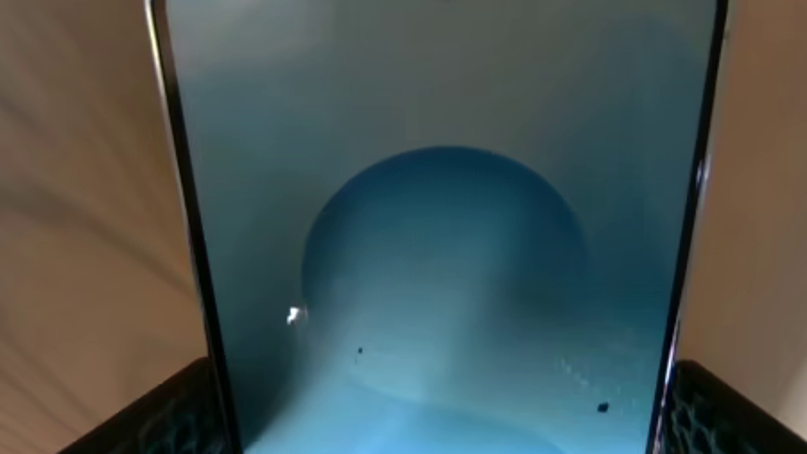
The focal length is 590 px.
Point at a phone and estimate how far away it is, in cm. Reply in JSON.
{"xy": [436, 88], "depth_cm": 7.3}
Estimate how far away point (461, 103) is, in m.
0.07
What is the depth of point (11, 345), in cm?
23.8
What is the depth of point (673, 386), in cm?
8.8
